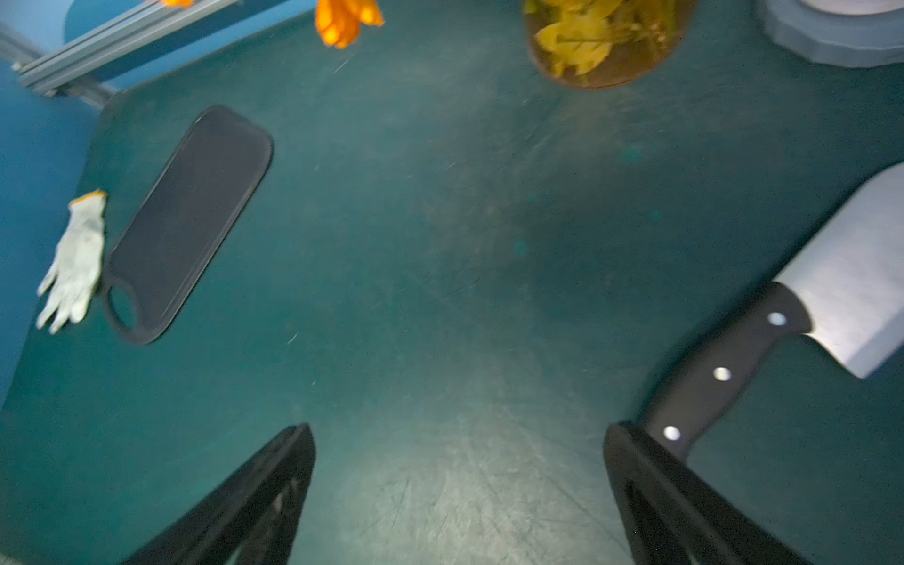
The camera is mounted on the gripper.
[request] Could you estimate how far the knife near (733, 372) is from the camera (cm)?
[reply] 20.7
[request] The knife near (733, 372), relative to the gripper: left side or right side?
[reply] right
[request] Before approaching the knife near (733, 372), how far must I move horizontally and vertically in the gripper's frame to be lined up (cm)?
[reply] right: 18.0, down: 5.7
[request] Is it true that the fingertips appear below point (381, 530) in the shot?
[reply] no
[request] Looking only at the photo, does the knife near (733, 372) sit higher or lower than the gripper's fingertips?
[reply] higher
